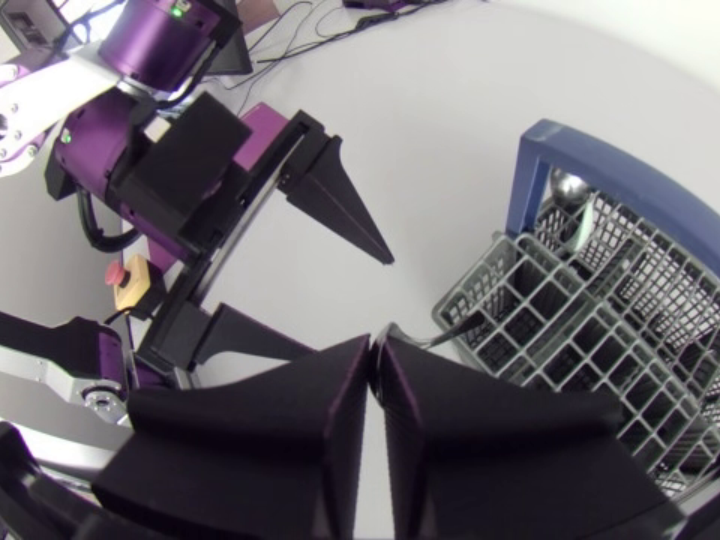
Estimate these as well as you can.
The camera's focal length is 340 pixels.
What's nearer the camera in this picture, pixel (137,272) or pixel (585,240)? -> pixel (585,240)
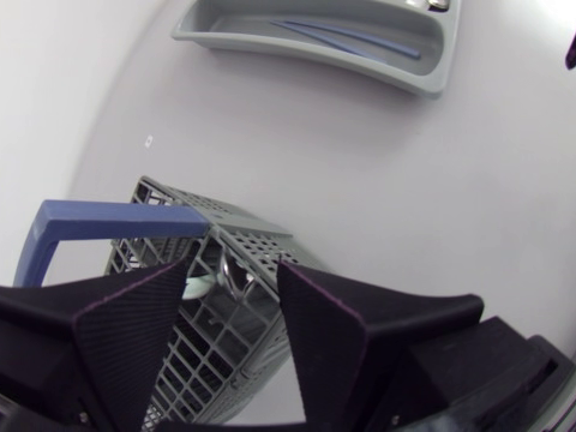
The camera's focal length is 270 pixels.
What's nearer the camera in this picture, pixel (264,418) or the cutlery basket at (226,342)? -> the cutlery basket at (226,342)
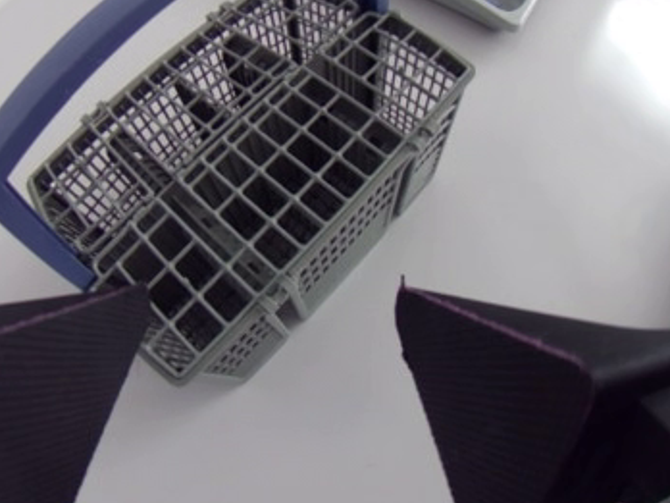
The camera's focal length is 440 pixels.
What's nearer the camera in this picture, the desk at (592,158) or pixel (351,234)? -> pixel (351,234)
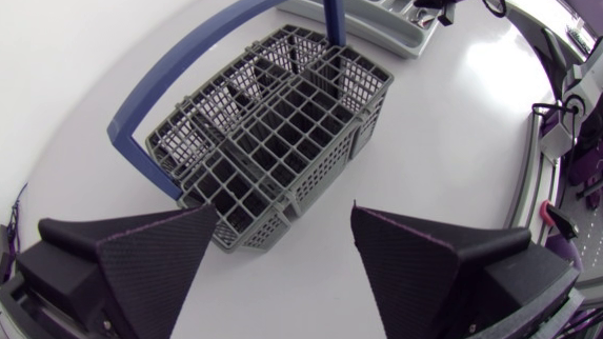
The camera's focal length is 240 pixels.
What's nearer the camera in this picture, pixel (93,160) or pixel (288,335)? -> pixel (288,335)
